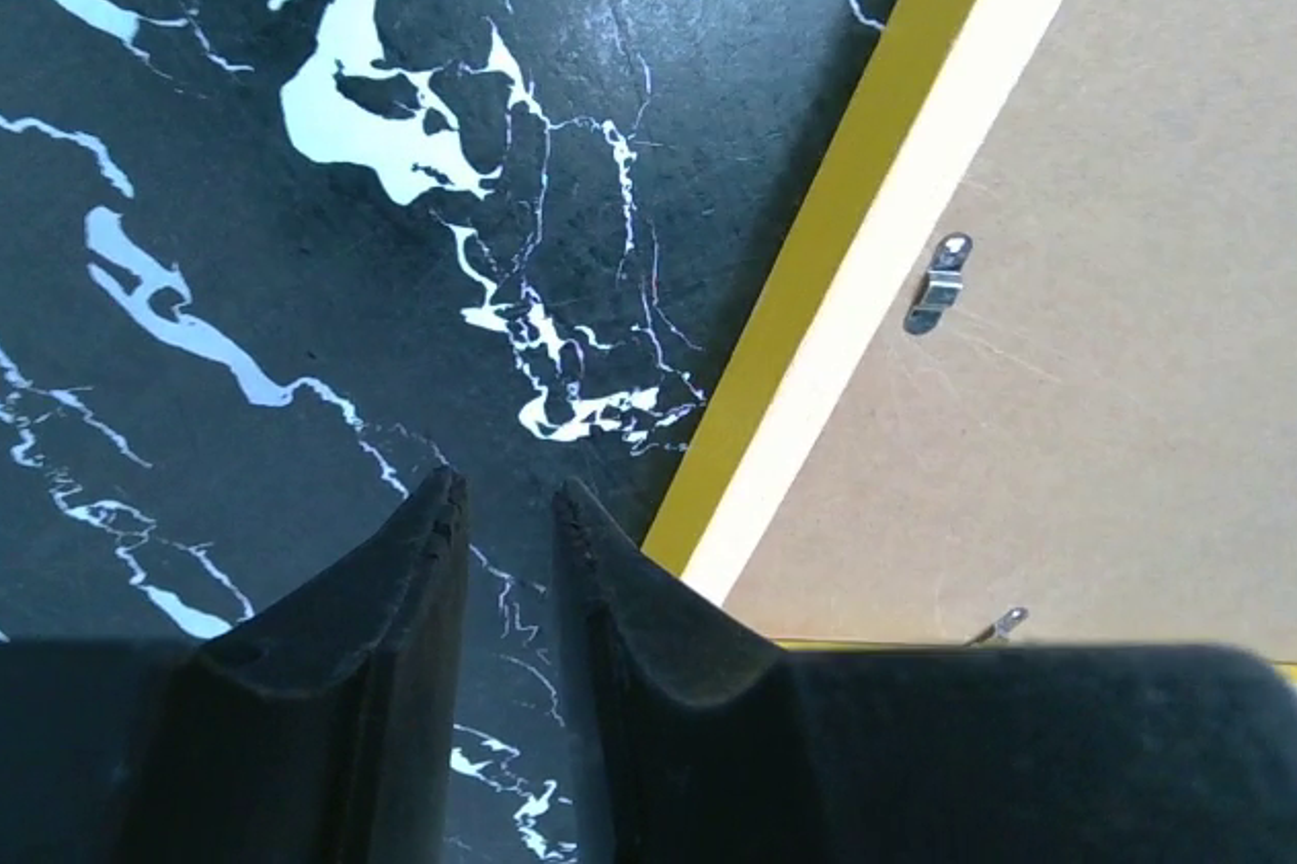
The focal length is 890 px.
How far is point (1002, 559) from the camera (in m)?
0.25
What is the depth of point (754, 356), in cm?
19.0
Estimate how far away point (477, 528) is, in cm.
21.3
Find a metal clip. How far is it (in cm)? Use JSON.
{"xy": [938, 282], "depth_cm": 18.7}
